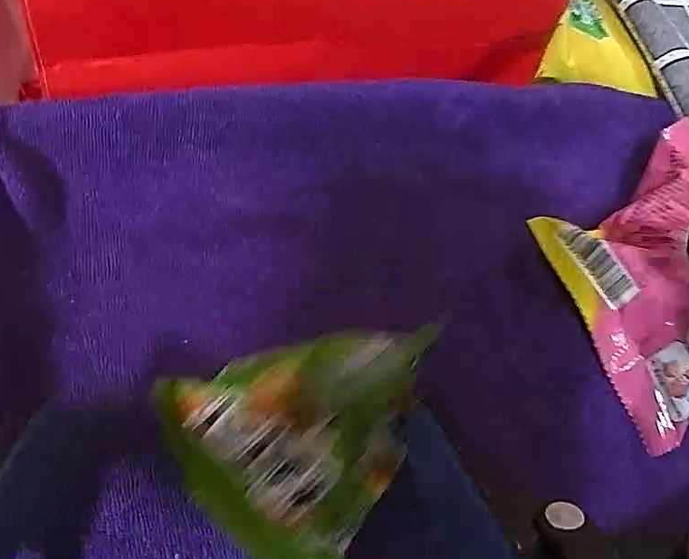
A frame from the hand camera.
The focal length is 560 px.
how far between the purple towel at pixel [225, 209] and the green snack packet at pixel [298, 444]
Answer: 9.9 cm
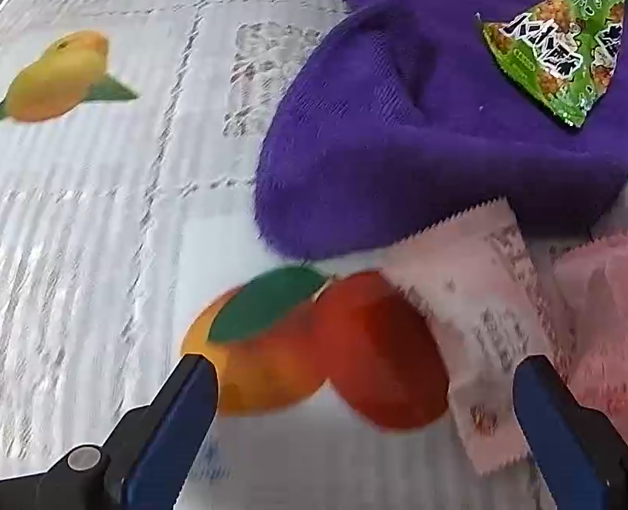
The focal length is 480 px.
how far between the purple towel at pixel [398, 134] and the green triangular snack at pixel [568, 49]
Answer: 10.8 cm
